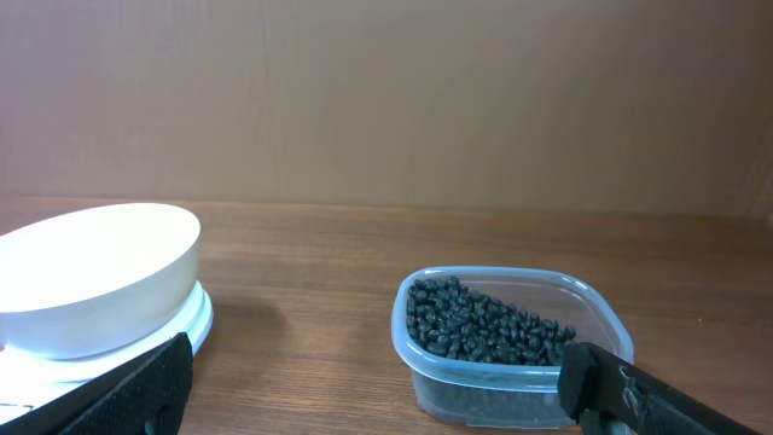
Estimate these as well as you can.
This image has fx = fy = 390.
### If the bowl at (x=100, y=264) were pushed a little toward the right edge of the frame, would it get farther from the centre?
no

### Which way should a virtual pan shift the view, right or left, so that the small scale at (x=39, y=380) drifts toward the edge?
right

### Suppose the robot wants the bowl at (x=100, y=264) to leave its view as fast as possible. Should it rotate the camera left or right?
right

